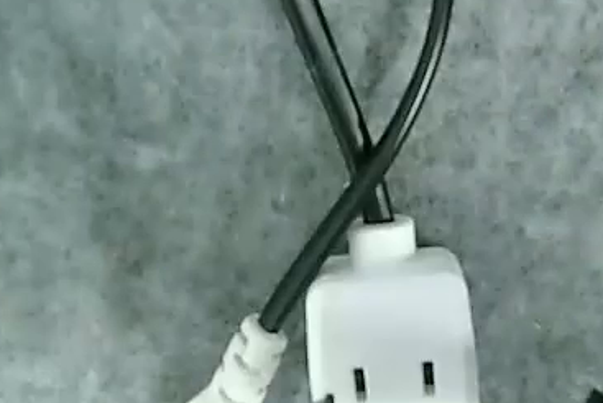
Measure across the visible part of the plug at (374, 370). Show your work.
Physical size ≈ 3.1 cm
Endpoints: (309, 376), (476, 362)
Size in pixels = √((476 − 309)² + (376 − 362)²) = 168 px
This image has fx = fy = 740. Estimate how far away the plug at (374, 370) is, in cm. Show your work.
Depth = focal length × physical size ÷ size in pixels = 740 × 3.1 ÷ 168 = 13.7 cm
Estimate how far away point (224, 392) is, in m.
0.142
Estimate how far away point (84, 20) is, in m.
0.130
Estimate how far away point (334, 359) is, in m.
0.134
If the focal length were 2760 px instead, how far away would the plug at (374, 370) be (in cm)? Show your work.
Depth = focal length × physical size ÷ size in pixels = 2760 × 3.1 ÷ 168 = 50.9 cm
